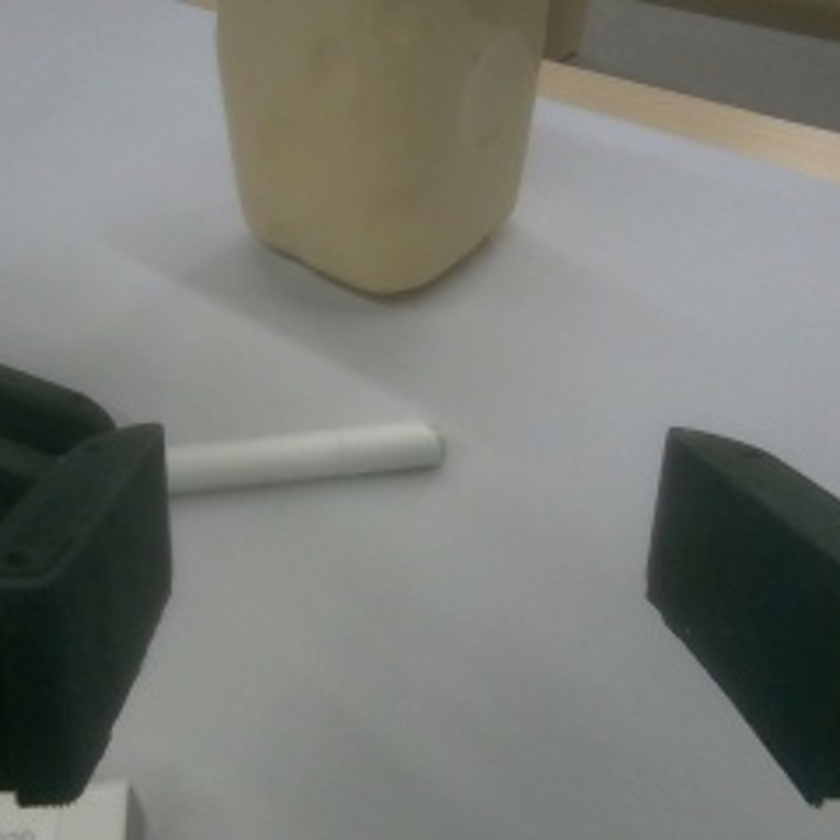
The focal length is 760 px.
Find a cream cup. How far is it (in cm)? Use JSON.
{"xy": [383, 120], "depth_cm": 21.1}
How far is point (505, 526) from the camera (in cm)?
19.9
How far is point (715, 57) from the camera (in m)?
2.039
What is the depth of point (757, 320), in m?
0.256
